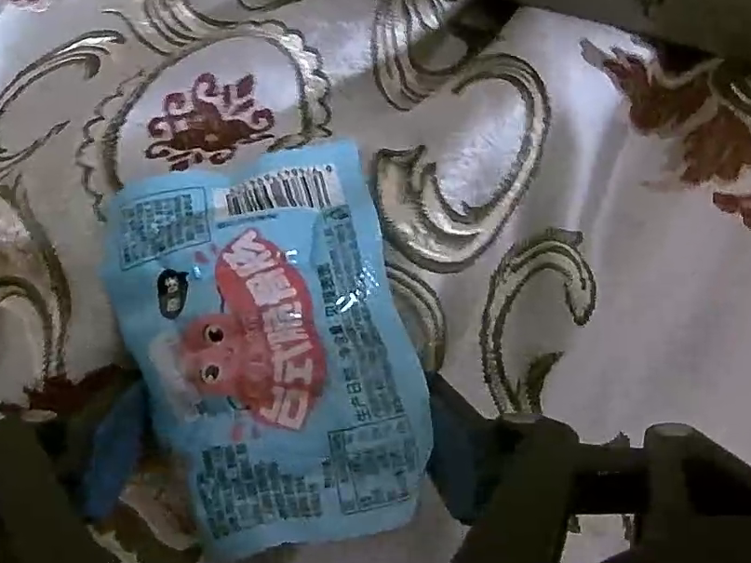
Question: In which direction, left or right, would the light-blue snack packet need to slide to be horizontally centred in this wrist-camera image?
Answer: right

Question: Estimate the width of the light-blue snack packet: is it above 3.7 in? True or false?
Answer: false

